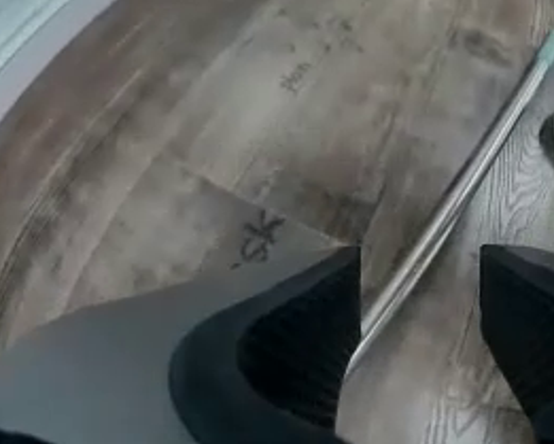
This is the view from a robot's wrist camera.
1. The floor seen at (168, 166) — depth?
302 millimeters.
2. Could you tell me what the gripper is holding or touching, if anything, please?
The gripper doesn't appear to be holding anything.
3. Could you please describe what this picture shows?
A wrist-camera view looks down past two gripper fingers at a wood-patterned surface with dark printed markings and a long, thin, shiny bar running diagonally across it.
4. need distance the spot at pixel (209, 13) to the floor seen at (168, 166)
193 millimeters.
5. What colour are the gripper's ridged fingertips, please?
Black.
